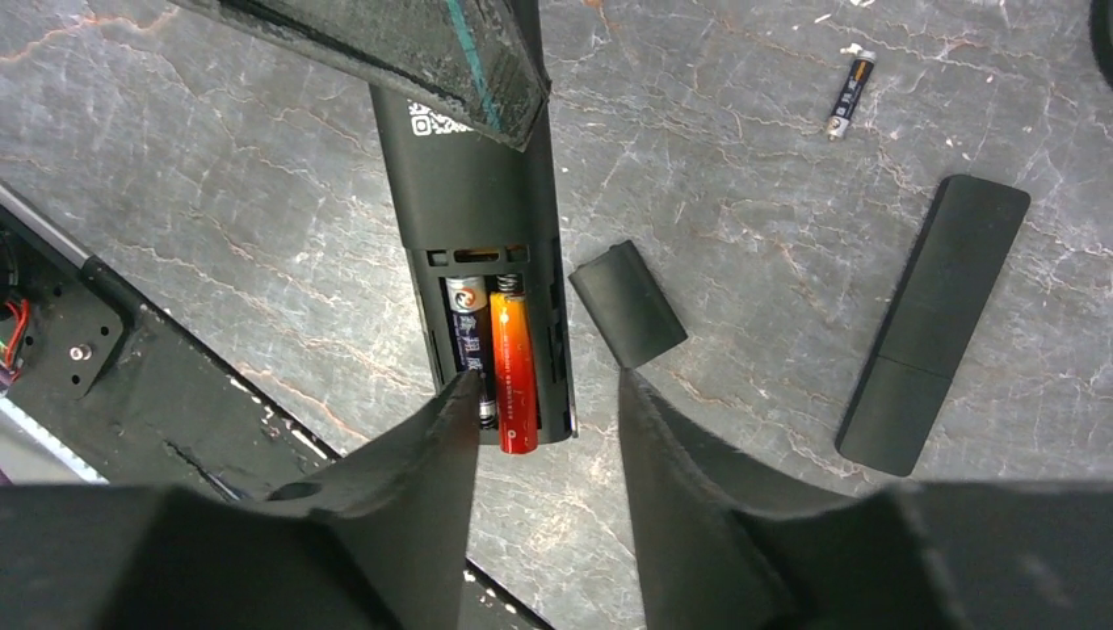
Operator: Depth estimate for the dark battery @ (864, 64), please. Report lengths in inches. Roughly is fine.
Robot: It's 11 inches away.
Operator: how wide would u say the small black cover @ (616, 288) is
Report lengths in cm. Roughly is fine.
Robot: About 4 centimeters, judging by the image.
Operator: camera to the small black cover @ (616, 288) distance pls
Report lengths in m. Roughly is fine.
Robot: The small black cover @ (616, 288) sits about 0.30 meters away.
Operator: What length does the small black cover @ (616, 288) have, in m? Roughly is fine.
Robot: close to 0.06 meters
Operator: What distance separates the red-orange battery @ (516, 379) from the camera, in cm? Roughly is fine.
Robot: It's about 15 centimeters away.
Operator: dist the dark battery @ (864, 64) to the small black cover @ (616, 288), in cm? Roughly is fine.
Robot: About 16 centimeters apart.
